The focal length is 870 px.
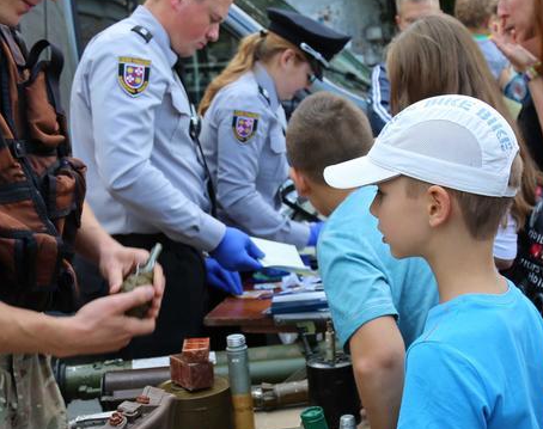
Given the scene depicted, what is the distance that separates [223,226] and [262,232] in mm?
600

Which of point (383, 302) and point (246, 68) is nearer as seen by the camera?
point (383, 302)

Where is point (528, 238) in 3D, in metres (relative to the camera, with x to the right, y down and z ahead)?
(0.77, 0.07, 2.62)

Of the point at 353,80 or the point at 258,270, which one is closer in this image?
the point at 258,270

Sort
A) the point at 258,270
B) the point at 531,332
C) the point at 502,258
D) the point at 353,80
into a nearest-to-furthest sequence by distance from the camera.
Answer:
1. the point at 531,332
2. the point at 502,258
3. the point at 258,270
4. the point at 353,80

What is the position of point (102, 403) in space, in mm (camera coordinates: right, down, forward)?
(-486, 543, 2504)

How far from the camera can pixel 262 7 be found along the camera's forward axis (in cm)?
538

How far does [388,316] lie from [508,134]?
0.50m

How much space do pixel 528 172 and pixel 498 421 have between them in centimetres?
115

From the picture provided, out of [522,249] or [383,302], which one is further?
[522,249]

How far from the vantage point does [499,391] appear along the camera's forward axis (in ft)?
5.08

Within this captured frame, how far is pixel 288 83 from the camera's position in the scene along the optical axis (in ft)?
12.9

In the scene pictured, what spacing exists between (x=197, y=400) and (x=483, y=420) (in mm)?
888

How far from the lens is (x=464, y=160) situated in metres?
1.65

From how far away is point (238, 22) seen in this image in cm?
495

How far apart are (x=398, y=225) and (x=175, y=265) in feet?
5.50

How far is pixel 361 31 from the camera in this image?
43.8ft

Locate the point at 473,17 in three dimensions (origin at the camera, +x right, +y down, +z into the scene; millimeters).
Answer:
(1048, -1026, 4548)

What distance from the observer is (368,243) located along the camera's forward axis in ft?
6.83

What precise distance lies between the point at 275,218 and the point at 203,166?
1.49ft

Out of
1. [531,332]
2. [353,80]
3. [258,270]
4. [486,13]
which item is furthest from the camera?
[353,80]

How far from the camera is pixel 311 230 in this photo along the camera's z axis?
13.2ft

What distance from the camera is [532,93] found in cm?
279
